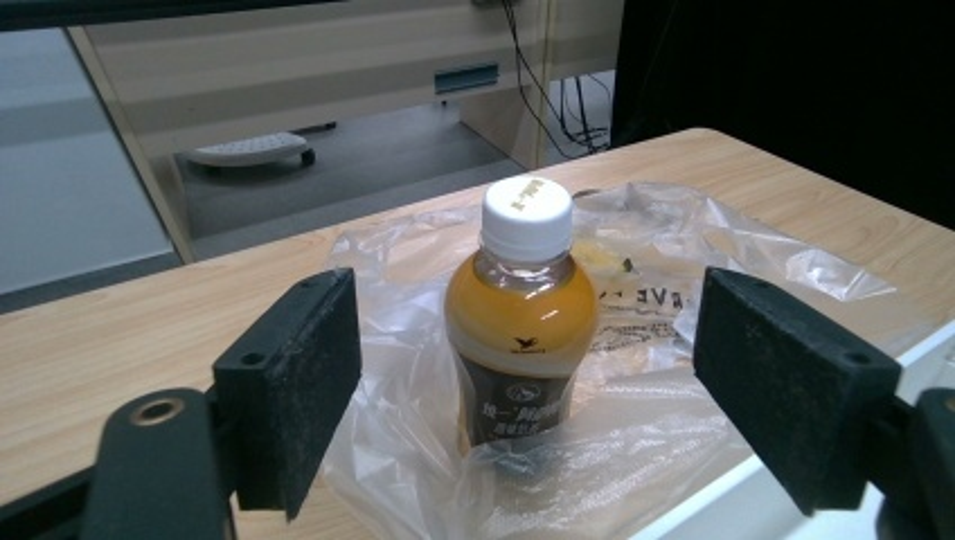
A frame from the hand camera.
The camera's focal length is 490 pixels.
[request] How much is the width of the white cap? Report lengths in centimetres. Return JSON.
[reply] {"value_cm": 2.8}
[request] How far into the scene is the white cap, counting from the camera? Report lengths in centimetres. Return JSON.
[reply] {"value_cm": 15.5}
